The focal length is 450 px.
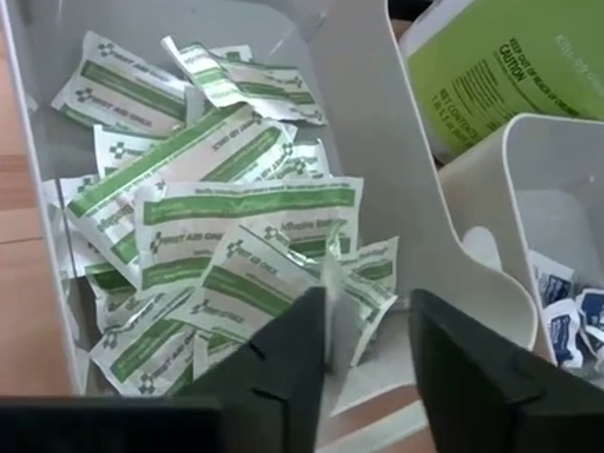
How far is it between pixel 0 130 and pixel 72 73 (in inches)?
1.27

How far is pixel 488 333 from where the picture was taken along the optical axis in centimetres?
7.8

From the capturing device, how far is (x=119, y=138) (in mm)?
158

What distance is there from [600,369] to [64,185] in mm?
299

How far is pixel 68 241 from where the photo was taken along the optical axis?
0.142 m

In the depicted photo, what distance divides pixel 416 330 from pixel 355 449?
0.124 ft

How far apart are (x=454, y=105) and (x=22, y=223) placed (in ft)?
0.643

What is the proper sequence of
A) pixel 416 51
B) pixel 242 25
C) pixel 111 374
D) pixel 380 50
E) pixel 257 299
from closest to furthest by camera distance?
pixel 111 374, pixel 257 299, pixel 380 50, pixel 242 25, pixel 416 51

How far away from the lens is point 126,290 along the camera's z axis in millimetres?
142

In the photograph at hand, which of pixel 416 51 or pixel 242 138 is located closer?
pixel 242 138

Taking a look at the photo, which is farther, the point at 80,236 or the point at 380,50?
the point at 380,50

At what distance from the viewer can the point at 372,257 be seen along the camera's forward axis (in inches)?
7.25

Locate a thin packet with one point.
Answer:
[333,293]

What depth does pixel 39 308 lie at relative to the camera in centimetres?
15.6

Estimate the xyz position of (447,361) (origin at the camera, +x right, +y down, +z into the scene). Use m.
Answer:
(0.026, 0.024, 0.078)

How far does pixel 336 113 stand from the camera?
0.220 meters

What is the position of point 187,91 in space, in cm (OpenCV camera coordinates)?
(-4.5, -5.3, 18.2)

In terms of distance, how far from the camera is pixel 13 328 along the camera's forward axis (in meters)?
0.152
